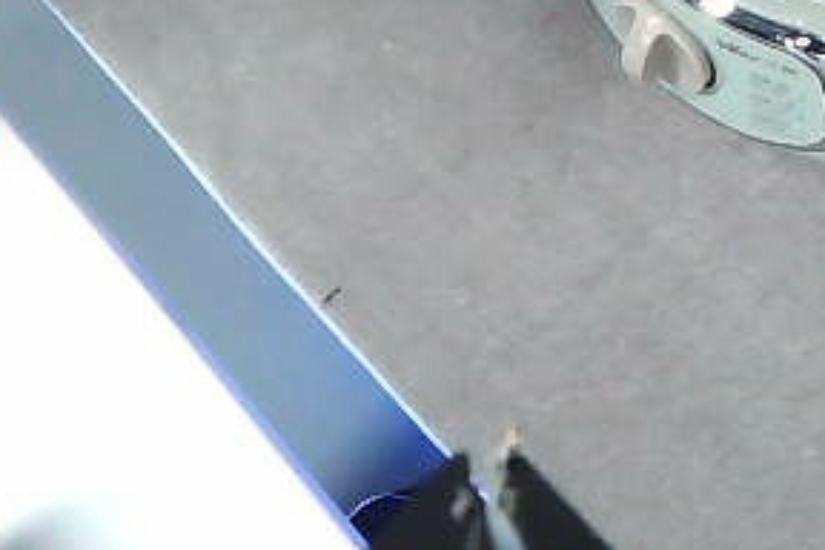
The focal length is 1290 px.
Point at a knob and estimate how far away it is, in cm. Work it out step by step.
Location: (666, 52)
Edges: (620, 26), (708, 85)
Span in the image = √((708 - 620)² + (85 - 26)²) = 106 px
Actual span ≈ 3.2 cm
Depth = focal length × actual span / span in the image = 1290 × 3.2 / 106 = 38.9 cm
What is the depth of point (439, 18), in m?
0.525
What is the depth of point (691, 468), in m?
0.438
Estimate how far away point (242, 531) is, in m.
0.470
